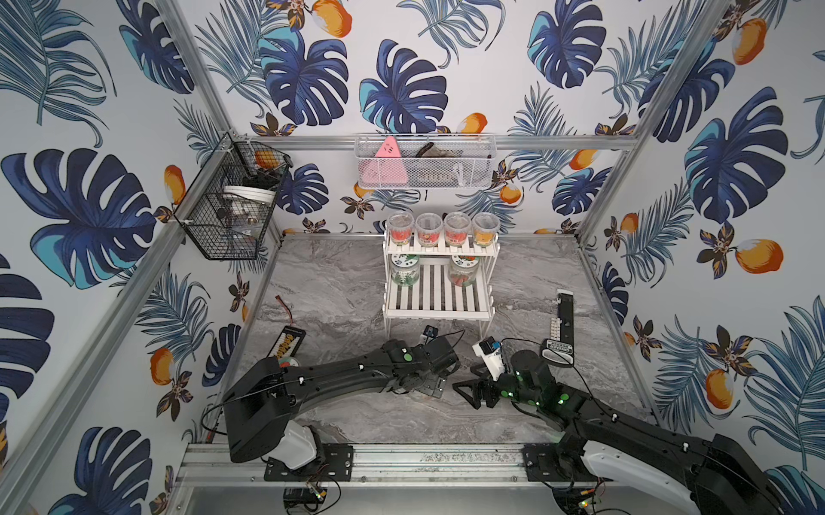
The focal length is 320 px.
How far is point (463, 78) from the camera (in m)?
0.840
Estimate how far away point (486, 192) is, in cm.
113.5
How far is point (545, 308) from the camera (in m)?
1.038
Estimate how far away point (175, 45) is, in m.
0.748
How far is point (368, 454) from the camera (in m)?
0.784
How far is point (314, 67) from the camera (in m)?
0.816
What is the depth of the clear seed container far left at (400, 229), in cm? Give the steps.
Endpoints: (400, 212), (400, 246)
Actual size ≈ 8.6 cm
Size in pixels = 246 − 212 = 34 px
Depth = focal length × actual size ÷ size in pixels = 320 × 8.6 ÷ 34 = 80.9 cm
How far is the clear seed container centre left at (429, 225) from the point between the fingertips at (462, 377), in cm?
39.0
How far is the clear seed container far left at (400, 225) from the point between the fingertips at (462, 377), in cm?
41.3
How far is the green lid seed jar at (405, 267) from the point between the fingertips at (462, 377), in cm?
32.0
